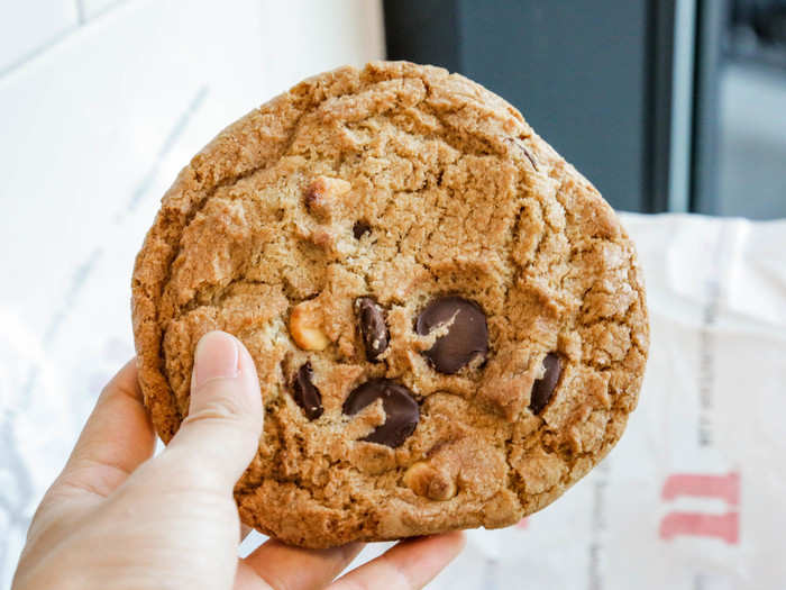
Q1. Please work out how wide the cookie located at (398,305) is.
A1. about 11.0 cm

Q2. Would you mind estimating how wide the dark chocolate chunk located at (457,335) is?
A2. about 1.6 cm

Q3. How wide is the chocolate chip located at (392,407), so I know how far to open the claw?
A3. about 1.5 cm

